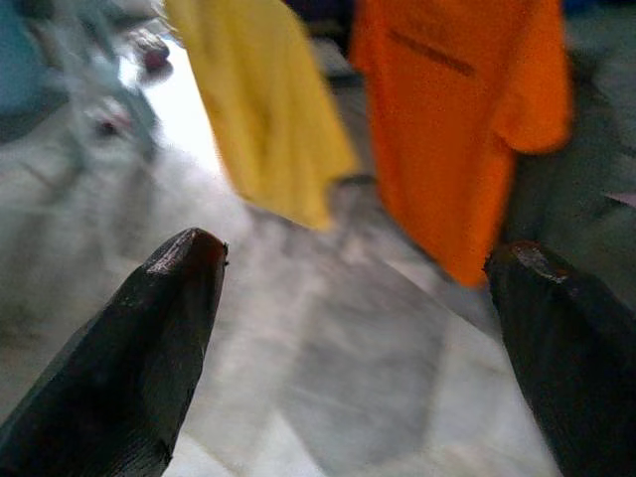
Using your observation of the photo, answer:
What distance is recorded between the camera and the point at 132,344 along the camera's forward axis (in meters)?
0.060

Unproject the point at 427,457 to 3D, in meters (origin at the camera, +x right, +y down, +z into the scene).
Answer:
(0.199, 0.403, 0.717)

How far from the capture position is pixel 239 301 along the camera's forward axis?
953 millimetres

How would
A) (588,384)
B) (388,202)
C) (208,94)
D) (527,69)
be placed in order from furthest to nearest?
(388,202) > (208,94) > (527,69) > (588,384)

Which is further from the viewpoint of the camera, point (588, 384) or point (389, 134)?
point (389, 134)

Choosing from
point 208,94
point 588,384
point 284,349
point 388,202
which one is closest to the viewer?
point 588,384

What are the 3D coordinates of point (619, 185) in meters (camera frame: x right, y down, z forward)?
(0.442, -0.071, 0.581)

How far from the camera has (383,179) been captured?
3.258 ft

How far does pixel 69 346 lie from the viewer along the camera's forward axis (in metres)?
0.061

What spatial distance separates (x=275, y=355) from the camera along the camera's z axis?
85.6 centimetres

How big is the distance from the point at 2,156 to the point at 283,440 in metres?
0.821

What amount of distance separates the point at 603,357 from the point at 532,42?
1.945 feet

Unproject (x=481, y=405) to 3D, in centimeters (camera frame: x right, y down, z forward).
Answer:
(31.9, 33.4, 77.2)

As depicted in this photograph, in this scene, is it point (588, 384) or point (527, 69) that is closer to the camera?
point (588, 384)

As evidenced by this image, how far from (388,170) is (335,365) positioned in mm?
462

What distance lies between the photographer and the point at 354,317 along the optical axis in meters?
0.905

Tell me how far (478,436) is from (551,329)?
2.603 feet

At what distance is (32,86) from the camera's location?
94.0 centimetres

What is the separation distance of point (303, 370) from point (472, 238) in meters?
0.434

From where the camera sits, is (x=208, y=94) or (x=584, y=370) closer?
(x=584, y=370)

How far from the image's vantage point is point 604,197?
610 mm

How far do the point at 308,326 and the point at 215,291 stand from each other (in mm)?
826

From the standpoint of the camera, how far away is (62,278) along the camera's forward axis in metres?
1.024
